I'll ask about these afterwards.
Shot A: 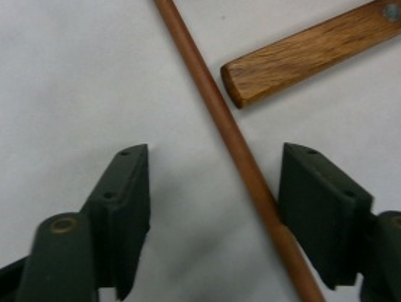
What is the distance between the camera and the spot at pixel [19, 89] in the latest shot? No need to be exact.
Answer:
108 mm
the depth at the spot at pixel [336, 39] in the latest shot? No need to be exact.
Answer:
108 mm
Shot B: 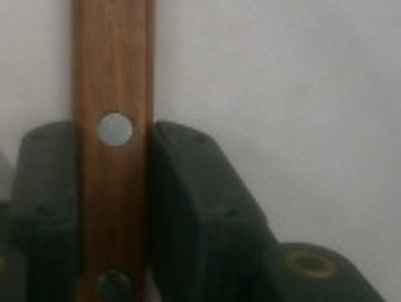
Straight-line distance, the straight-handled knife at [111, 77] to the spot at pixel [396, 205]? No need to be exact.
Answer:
64 mm
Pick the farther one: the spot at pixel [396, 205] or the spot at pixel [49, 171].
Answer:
the spot at pixel [396, 205]
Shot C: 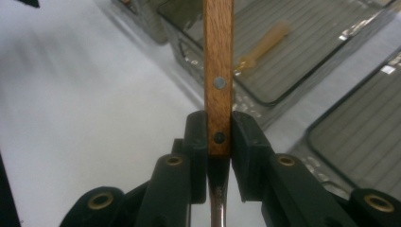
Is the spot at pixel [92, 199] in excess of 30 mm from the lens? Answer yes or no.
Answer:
yes
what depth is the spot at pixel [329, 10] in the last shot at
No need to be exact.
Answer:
277 mm
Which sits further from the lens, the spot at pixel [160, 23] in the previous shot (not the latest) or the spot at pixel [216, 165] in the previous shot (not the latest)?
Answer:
the spot at pixel [160, 23] in the previous shot (not the latest)
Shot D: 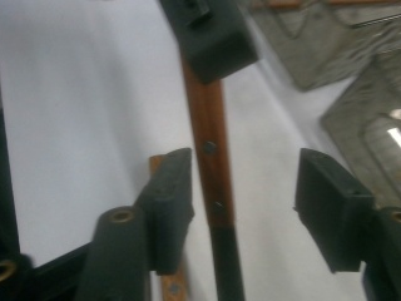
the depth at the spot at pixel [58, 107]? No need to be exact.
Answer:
215 mm
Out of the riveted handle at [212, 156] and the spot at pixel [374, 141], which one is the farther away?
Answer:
the spot at pixel [374, 141]
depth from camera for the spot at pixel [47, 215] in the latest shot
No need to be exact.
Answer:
182 mm
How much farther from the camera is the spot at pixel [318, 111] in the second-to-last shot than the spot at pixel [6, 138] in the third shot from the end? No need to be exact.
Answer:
114 mm
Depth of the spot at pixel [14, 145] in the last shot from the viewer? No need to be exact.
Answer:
199 mm
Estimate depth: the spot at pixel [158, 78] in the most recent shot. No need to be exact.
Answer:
237 mm
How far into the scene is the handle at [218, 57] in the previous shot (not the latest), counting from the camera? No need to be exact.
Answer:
84 mm
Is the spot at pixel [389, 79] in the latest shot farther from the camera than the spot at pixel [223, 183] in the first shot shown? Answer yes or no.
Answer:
yes
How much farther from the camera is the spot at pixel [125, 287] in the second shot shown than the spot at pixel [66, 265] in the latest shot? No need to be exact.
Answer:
25 mm
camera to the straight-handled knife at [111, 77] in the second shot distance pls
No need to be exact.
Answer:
88 mm
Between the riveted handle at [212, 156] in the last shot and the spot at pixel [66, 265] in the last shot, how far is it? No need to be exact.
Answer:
58 mm
